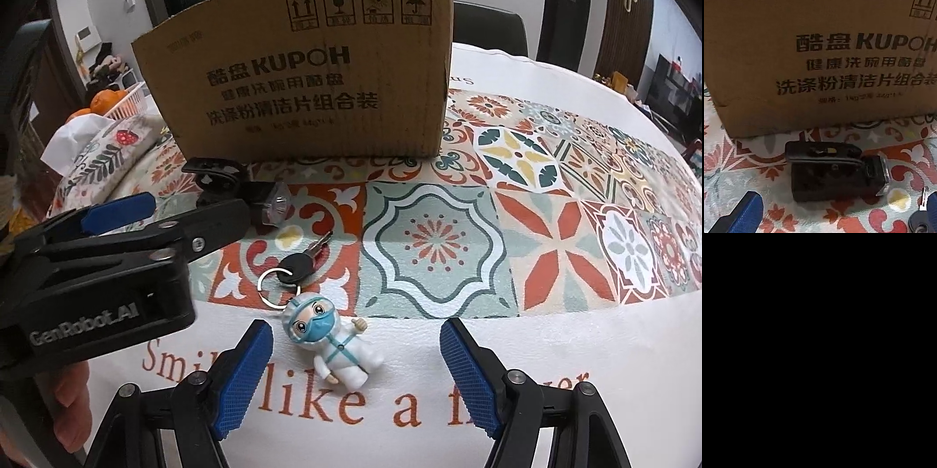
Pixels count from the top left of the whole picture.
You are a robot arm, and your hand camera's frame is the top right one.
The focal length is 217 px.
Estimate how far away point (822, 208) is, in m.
0.15
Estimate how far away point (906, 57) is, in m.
0.15
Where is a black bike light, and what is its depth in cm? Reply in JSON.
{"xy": [832, 172], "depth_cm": 13.5}
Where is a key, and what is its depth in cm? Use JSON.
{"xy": [919, 222], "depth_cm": 14.2}
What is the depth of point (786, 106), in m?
0.16
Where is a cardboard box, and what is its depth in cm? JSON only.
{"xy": [843, 35], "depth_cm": 12.3}
